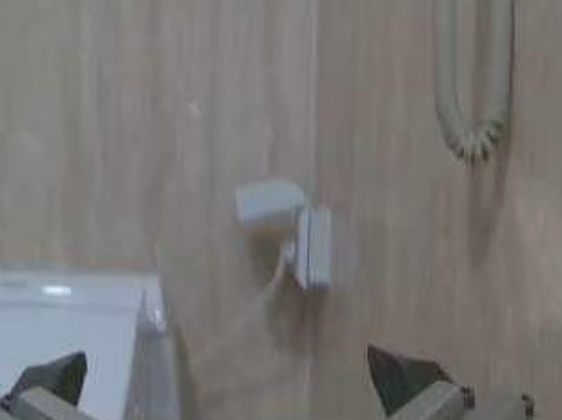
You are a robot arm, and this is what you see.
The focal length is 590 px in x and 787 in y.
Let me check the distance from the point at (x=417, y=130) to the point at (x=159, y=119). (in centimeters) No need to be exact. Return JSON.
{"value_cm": 52}

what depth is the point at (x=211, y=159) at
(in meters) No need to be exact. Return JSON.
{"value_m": 0.97}

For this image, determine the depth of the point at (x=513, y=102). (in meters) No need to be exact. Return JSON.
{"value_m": 0.41}

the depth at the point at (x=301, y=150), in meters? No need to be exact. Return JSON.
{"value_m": 0.99}

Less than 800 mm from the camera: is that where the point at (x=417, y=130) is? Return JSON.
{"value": true}

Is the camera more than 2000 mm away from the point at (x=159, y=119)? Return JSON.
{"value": false}

